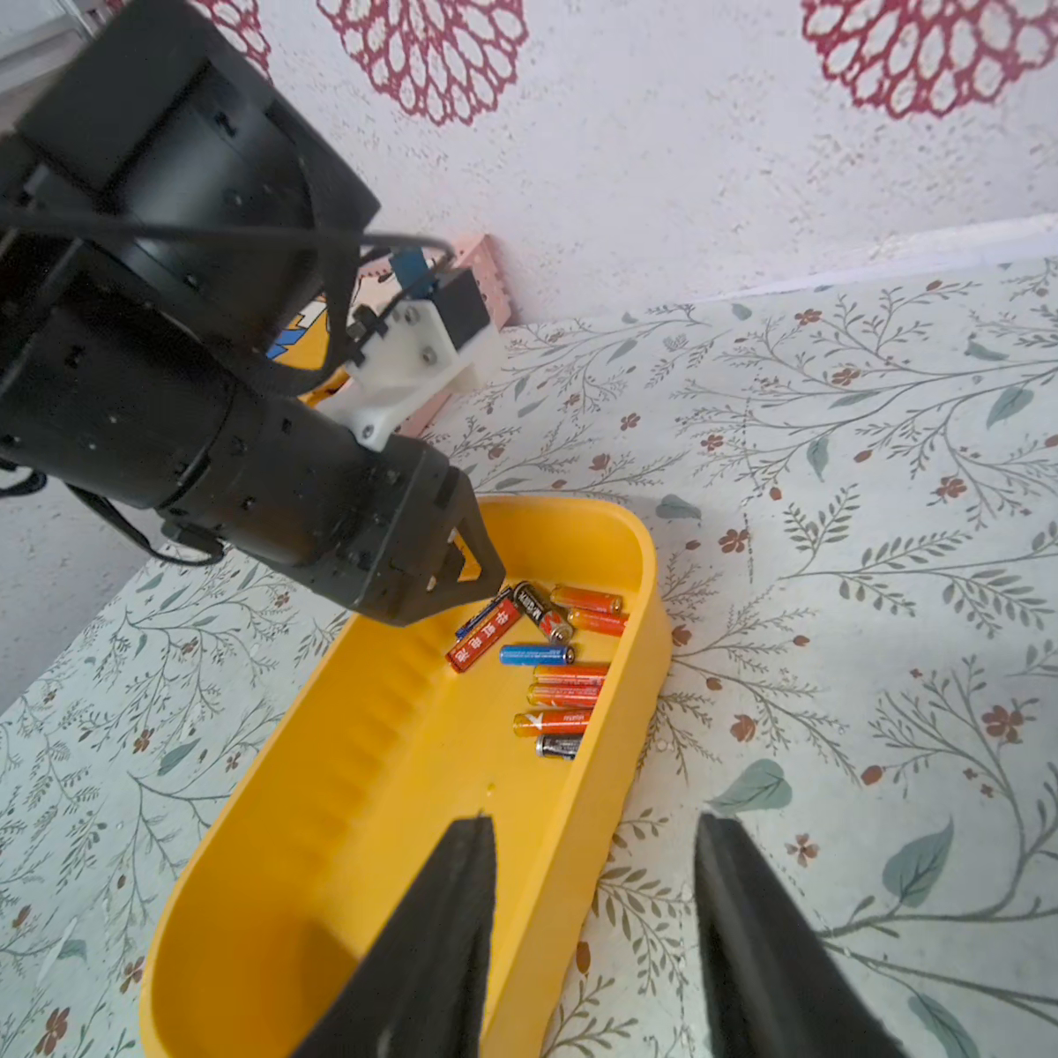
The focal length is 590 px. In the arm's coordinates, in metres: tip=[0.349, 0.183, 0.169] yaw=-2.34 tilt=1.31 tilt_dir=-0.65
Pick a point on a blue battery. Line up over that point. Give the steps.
Blue battery: pixel (514, 655)
Where the gripper would land: (788, 1036)
Gap right in the picture ≈ -0.111 m
Gap up in the picture ≈ 0.157 m
Picture right, in the arm's axes = (cos(yaw), sin(yaw)) = (cos(-2.34), sin(-2.34)) = (-0.696, -0.718)
Picture up, in the arm's axes = (-sin(yaw), cos(yaw)) = (0.718, -0.696)
Move = gap right × picture right + gap up × picture up = -0.111 × (-0.696, -0.718) + 0.157 × (0.718, -0.696) = (0.190, -0.030) m
New position = tip + move = (0.349, 0.183) + (0.190, -0.030) = (0.539, 0.153) m
Distance to move = √(0.190² + (-0.030)²) = 0.192 m
Lined up before the move (within 0.02 m)? 0.192 ≥ 0.02, so no
